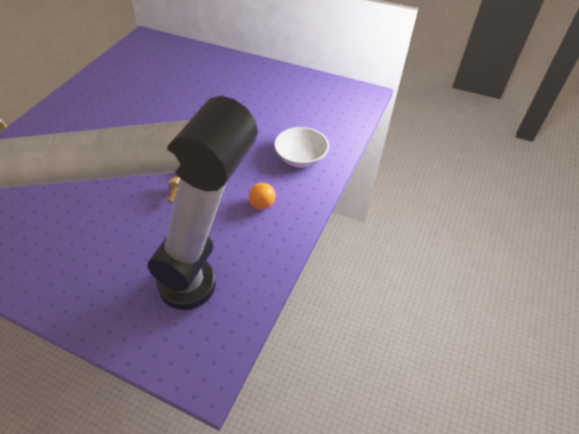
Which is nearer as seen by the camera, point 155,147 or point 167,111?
point 155,147

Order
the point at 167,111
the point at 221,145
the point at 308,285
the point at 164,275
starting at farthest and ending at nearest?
the point at 308,285
the point at 167,111
the point at 164,275
the point at 221,145

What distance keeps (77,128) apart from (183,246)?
84.3 cm

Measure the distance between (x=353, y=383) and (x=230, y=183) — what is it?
0.905m

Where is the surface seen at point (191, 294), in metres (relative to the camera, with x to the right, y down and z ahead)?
(-0.230, 0.181, 1.113)

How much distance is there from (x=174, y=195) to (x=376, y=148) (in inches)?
37.69

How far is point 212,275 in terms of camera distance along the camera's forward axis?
1.149 m

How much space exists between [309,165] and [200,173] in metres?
0.717

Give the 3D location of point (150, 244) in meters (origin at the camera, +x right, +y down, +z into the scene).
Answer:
(-0.369, 0.072, 1.247)

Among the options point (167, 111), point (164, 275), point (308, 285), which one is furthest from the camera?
point (308, 285)

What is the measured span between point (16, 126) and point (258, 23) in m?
0.930

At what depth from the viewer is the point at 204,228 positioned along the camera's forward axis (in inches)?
36.24

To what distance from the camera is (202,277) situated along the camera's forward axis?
113.6cm

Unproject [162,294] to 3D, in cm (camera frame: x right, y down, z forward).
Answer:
(-29.9, 18.2, 111.0)

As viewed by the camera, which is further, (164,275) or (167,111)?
(167,111)

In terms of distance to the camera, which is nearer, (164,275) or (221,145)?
(221,145)

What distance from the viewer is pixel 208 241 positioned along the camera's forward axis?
3.530 ft

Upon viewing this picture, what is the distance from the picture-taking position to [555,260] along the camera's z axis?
2.206 metres

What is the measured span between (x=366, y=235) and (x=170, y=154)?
5.323 feet

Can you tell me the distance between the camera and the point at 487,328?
6.446 ft

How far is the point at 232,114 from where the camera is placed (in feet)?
2.446

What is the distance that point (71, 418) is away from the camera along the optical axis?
1642mm

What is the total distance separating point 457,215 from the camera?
92.87 inches
